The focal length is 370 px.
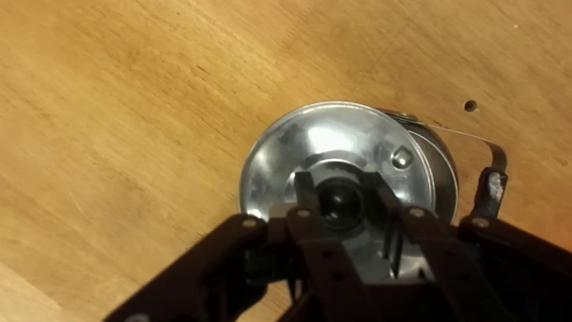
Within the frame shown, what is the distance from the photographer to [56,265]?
1.128ft

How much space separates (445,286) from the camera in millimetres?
87

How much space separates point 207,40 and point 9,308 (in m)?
0.322

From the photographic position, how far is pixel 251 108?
0.305m

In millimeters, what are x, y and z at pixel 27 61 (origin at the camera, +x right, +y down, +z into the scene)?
(-220, -84, 309)

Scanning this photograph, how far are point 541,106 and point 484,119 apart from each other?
0.137ft

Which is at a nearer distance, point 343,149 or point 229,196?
point 343,149

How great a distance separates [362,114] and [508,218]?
0.661 ft

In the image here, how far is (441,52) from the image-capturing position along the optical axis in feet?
0.949

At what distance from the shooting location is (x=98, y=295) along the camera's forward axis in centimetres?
34.7

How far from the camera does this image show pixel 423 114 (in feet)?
0.983

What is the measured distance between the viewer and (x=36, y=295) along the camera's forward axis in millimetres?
351

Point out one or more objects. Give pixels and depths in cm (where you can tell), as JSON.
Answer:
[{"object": "lid", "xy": [333, 129], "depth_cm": 18.8}, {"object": "teapot", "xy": [444, 170]}]

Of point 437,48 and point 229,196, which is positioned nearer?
point 437,48

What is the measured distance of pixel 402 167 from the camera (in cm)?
18.5

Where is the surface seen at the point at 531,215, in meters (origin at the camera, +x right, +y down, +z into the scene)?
(0.197, 0.044, 0.309)

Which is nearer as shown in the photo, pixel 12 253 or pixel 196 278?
pixel 196 278

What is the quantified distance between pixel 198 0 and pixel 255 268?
0.800 ft
